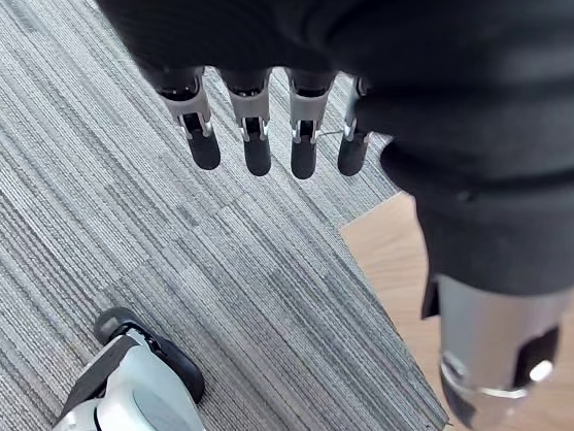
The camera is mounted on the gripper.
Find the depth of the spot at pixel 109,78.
57.8 centimeters
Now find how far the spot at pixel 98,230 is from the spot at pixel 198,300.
18.8 centimeters
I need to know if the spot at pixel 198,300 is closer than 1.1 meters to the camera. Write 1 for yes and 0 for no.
1
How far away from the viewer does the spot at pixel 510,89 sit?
3.7 centimeters
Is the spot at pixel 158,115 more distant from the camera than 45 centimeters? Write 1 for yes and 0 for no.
1
